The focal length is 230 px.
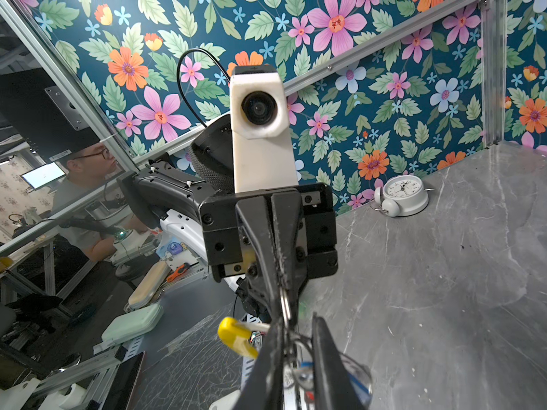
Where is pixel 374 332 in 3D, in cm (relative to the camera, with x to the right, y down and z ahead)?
(18.7, 21.9, 41.1)

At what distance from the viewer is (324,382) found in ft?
0.199

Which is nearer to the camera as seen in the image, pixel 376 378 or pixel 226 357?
pixel 376 378

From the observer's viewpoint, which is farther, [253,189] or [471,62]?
[471,62]

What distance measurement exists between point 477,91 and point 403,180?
349 mm

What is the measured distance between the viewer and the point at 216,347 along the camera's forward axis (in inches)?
21.81

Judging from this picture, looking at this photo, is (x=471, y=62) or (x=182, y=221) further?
(x=471, y=62)

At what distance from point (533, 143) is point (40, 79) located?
53.02 inches

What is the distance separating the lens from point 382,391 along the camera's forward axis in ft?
1.130

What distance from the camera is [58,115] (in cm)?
70.8

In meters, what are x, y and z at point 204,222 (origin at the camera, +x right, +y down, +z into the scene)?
(-0.047, 0.011, 0.170)

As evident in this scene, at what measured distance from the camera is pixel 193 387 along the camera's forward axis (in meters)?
0.505

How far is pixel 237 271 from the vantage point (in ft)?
0.635

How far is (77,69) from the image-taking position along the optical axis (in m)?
0.599

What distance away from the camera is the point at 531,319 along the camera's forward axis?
1.011ft

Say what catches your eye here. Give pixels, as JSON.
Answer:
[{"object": "small split ring", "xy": [299, 345]}, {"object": "blue-tagged key", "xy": [357, 384]}]

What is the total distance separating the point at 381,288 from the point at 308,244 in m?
0.372

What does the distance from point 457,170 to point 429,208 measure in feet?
0.571
